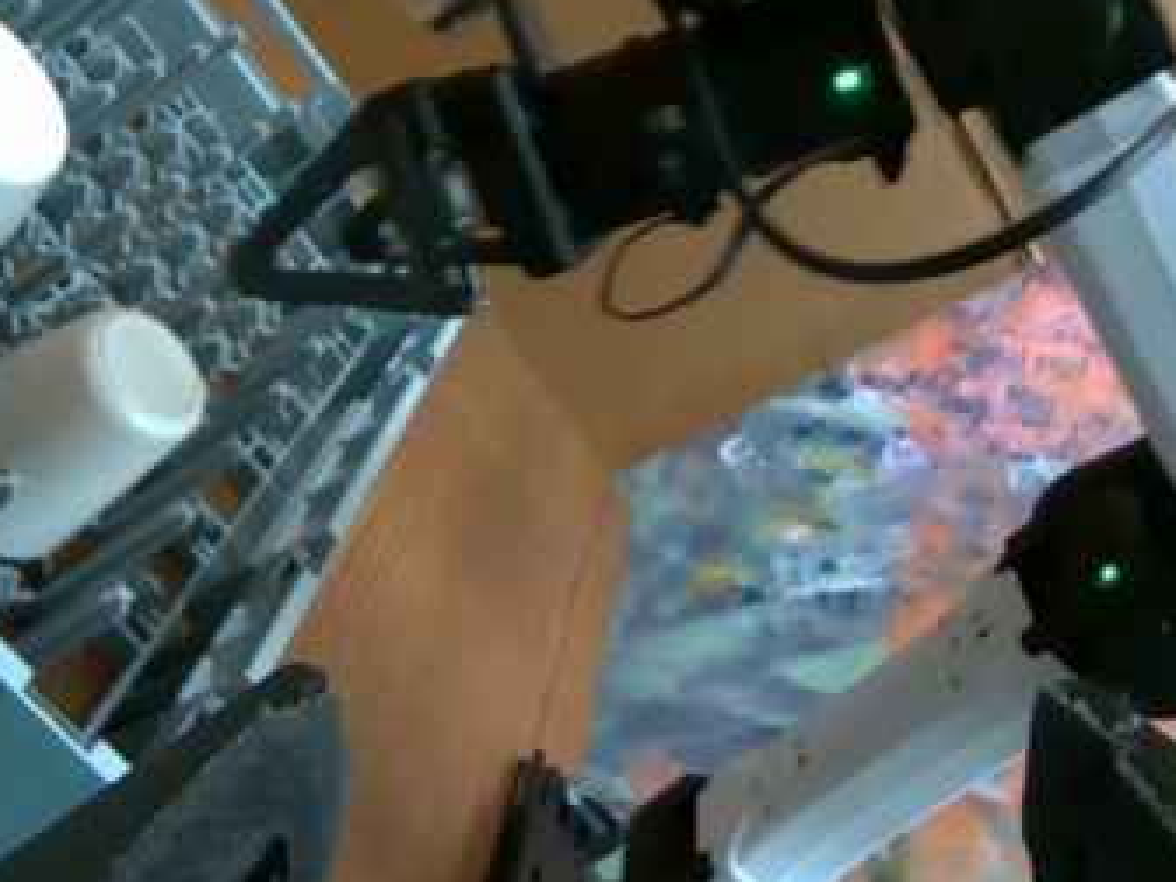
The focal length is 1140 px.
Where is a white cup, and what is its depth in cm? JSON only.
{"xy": [82, 404], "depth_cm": 40.4}
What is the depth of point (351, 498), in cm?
53.0
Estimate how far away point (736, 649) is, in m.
1.194
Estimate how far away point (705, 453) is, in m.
1.116
